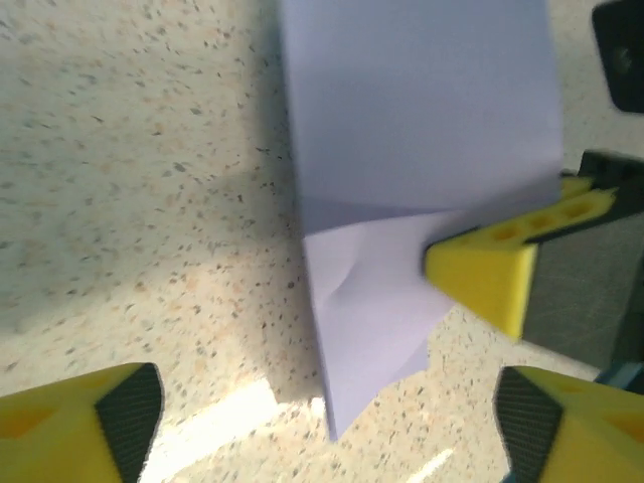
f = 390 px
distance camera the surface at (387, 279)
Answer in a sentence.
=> The surface at (387, 279) appears at a camera distance of 0.155 metres.
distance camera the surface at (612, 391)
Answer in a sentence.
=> The surface at (612, 391) appears at a camera distance of 0.074 metres.
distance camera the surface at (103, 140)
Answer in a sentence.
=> The surface at (103, 140) appears at a camera distance of 0.151 metres.
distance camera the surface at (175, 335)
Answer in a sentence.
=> The surface at (175, 335) appears at a camera distance of 0.162 metres.
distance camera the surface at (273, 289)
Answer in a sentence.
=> The surface at (273, 289) appears at a camera distance of 0.187 metres.
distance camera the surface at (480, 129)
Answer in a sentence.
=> The surface at (480, 129) appears at a camera distance of 0.146 metres.
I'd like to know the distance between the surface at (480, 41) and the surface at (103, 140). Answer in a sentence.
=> Going straight from the surface at (480, 41) to the surface at (103, 140) covers 0.148 metres.
